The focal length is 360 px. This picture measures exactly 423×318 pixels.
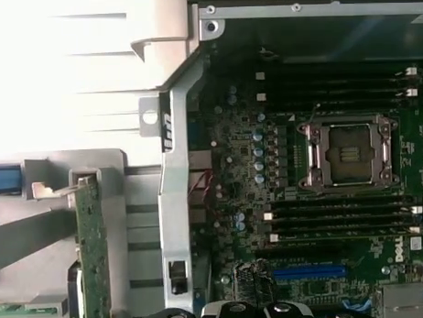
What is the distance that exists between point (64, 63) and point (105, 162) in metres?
0.11

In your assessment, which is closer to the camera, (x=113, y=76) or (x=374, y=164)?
(x=374, y=164)

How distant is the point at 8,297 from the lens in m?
0.38

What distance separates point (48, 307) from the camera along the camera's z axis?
35.5 centimetres

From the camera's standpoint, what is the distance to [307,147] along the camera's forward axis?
353 millimetres

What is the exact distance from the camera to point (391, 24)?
0.26 m

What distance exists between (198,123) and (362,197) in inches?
7.07

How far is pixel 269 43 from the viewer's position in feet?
0.93

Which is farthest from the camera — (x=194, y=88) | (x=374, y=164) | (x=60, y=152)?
(x=60, y=152)

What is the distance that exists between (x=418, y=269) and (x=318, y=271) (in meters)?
0.10

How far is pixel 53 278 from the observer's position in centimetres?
37.9

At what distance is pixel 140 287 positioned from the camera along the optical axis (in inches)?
14.98

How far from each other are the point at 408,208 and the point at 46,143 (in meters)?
0.37

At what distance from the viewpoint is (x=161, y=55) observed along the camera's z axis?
213mm

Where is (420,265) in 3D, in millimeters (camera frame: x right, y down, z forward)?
(216, 110, 352)

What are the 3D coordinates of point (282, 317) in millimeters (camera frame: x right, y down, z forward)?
(20, 45, 100)

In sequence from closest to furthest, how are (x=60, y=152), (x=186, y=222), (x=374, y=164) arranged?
(x=186, y=222) < (x=374, y=164) < (x=60, y=152)

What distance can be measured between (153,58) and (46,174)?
219 millimetres

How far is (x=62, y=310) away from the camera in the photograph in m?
0.35

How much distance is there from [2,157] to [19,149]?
0.02 m

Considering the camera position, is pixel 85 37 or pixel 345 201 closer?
pixel 345 201

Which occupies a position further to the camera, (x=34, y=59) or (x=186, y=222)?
(x=34, y=59)

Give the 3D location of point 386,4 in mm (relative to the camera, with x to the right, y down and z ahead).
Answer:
(103, -91, 207)
